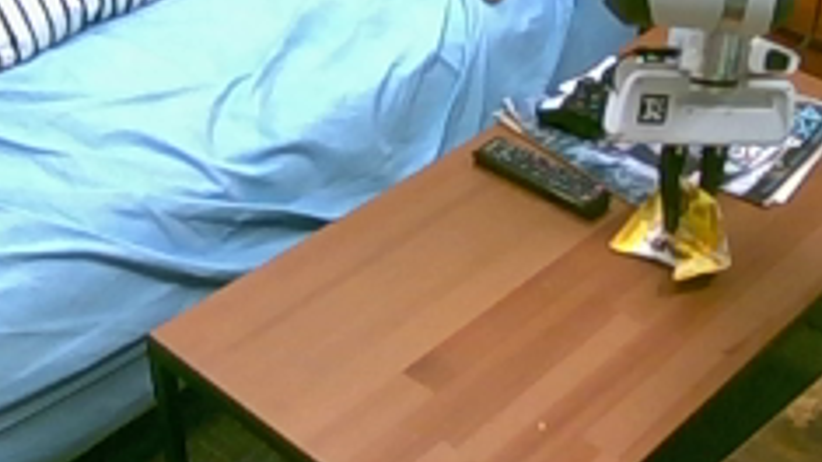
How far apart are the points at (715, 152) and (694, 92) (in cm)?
7.2
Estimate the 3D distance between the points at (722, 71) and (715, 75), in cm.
1.5
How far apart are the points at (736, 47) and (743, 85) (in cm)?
5.7
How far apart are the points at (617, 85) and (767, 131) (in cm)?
17.2
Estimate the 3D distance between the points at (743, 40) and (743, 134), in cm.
10.9
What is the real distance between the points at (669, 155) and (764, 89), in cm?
11.7
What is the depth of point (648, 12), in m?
1.255
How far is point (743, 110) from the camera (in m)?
1.404
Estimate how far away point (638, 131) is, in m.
1.378
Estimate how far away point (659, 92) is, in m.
1.375
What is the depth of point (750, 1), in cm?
124.5
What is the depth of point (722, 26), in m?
1.268
